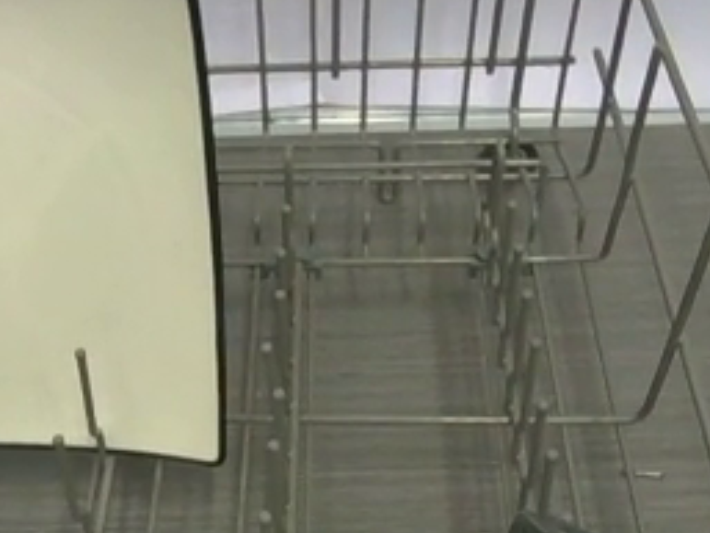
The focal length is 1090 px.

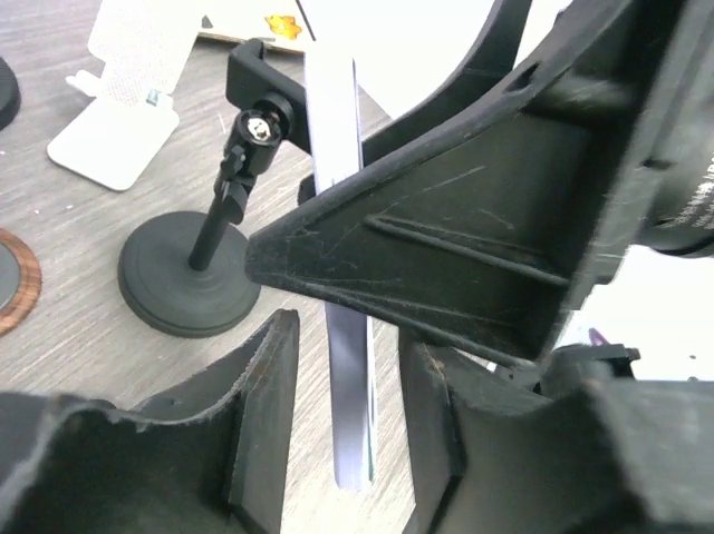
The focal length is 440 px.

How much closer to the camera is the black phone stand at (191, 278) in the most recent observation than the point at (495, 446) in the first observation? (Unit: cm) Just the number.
19.5

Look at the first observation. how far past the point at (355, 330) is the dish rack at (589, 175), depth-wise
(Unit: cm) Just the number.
10.8

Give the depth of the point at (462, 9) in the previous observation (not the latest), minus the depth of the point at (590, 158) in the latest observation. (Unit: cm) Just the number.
62.6

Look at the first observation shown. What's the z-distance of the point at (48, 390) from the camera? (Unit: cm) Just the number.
44.9

